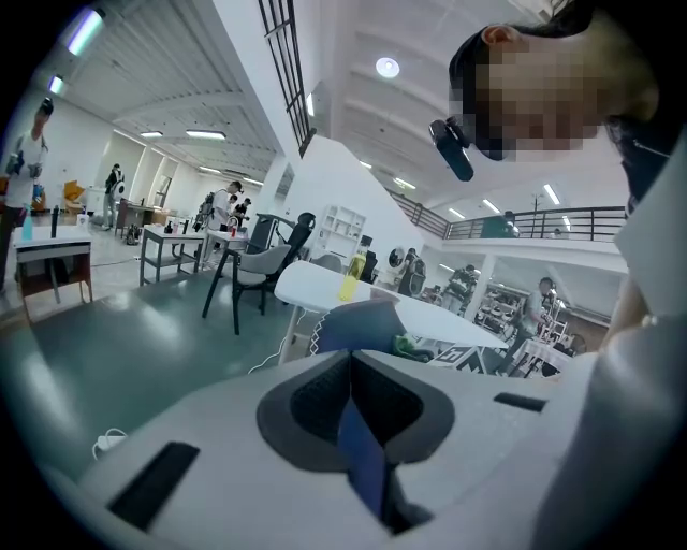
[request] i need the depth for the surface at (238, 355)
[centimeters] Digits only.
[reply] 92.5
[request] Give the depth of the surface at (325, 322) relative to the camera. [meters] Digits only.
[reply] 0.173
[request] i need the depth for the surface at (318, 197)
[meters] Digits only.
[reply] 3.591
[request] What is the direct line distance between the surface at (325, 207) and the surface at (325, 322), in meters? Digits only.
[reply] 3.834
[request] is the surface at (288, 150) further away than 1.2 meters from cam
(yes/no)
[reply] yes
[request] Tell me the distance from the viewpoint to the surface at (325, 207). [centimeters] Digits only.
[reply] 364.0
